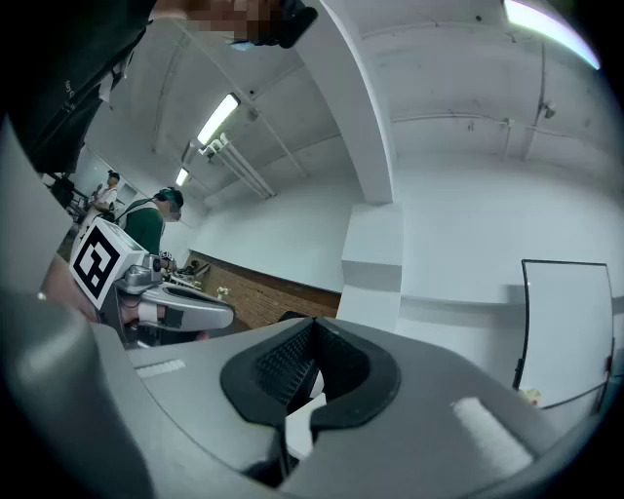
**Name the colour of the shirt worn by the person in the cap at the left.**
Dark green

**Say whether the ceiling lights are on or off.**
The ceiling lights are on.

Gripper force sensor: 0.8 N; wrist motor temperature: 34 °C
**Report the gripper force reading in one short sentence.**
The gripper force sensor reads 0.8 N.

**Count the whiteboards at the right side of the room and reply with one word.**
One

**Say the depth of the spot at (363, 117). I need it in feet.**
2.0 feet

**What is the depth value of point (214, 265) (feet)?**
9.0 feet

**Of point (263, 178) and point (321, 156), which has the smaller depth?**
point (321, 156)

